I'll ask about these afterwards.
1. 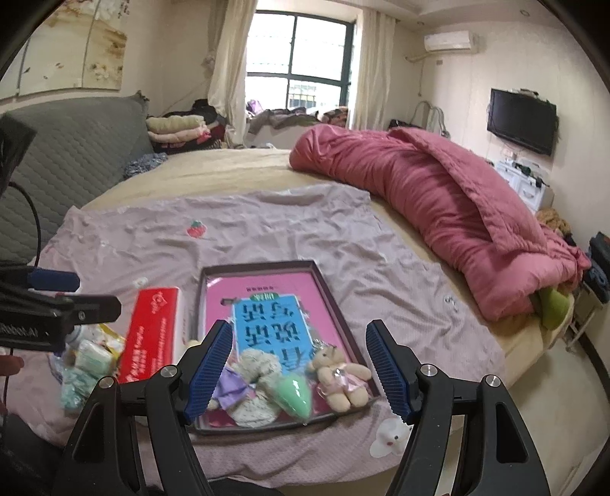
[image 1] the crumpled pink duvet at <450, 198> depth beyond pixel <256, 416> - 32 centimeters
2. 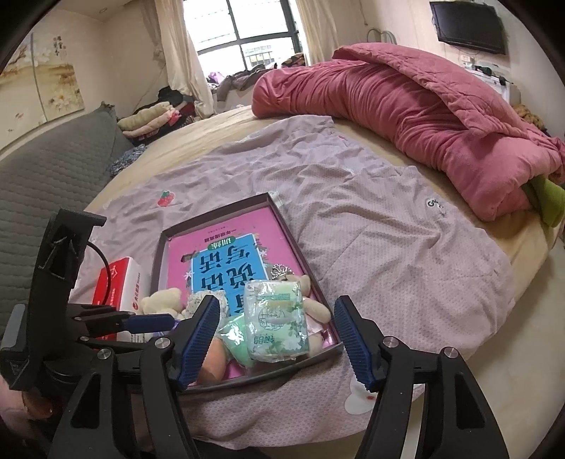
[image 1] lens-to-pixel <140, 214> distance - 64 centimeters
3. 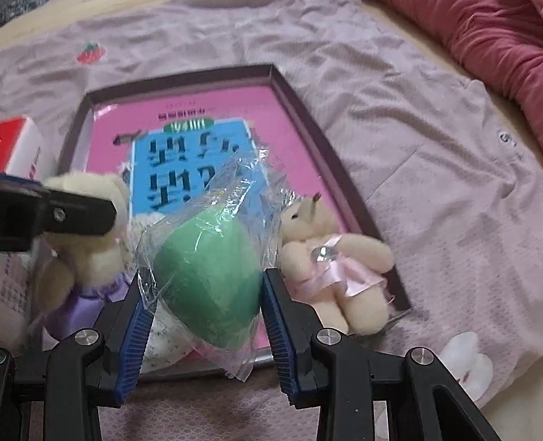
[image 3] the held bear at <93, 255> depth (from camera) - 14 centimeters
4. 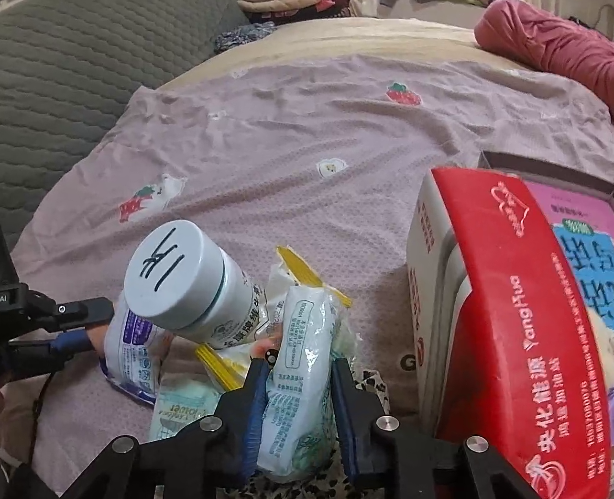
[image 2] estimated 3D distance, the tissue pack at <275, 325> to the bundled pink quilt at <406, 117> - 52 centimeters
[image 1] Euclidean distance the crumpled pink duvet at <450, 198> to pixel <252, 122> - 274 centimeters
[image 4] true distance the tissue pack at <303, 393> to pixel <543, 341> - 9 centimeters
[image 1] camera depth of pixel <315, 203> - 77 centimeters
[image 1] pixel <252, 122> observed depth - 255 centimeters
